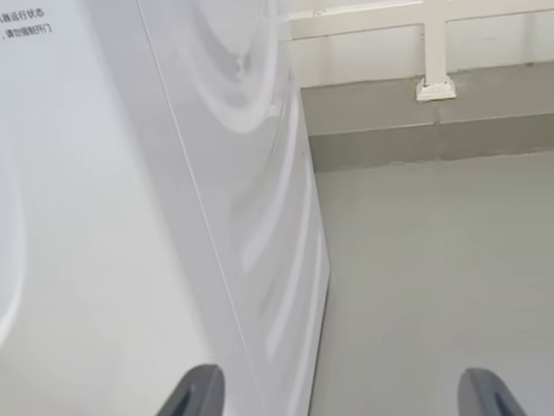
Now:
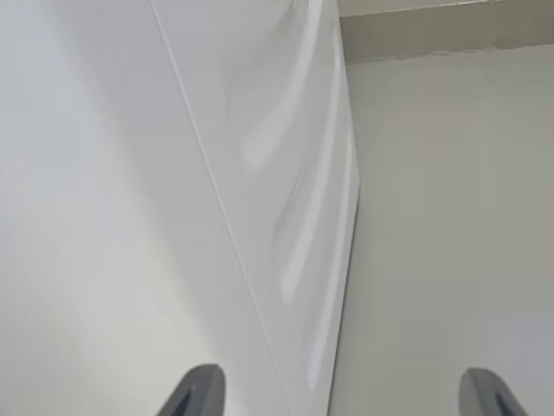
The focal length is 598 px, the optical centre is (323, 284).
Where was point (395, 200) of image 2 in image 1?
[361, 282]
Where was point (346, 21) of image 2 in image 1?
[314, 138]
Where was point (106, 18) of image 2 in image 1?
[171, 192]
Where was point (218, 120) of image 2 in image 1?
[226, 236]
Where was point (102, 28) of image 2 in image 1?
[169, 197]
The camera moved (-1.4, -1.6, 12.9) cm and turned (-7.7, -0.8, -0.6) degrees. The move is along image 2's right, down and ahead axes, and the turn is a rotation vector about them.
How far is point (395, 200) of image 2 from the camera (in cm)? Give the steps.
Same point in image 1: (361, 282)
Lens distortion: small
Corrected for the turn = (361, 282) rotated by (7.7, 0.8, 0.6) degrees = (370, 202)
Shift in x = 370 - 395 = -25 px
Pixels from centre = 370 - 323 = 47 px
Depth = (focal length * move right - pixels from centre * move ahead) / shift = (598 * (-1.4) - 47 * 12.9) / (-25) = (-837.2 - 606.3) / (-25) = -1443.5 / (-25) = 57.7 cm
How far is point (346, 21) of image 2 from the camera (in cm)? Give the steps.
Same point in image 1: (314, 138)
Lens distortion: small
Corrected for the turn = (314, 138) rotated by (7.7, 0.8, 0.6) degrees = (324, 49)
Shift in y = 49 - 21 = 28 px
Pixels from centre = 49 - 284 = -235 px
Depth = (focal length * move down - pixels from centre * move ahead) / shift = (598 * (-1.6) - (-235) * 12.9) / 28 = (-956.8 - (-3031.5)) / 28 = 2074.7 / 28 = 74.1 cm
